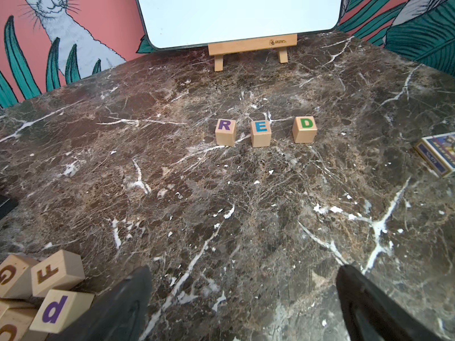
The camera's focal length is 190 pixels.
Q: Left of the end effector or right of it, where's the small wooden easel @ (278, 41)?
A: right
Q: I want to know how far the small wooden easel @ (278, 41) is from the camera. I need it in cm. Digits only.
A: 41.3
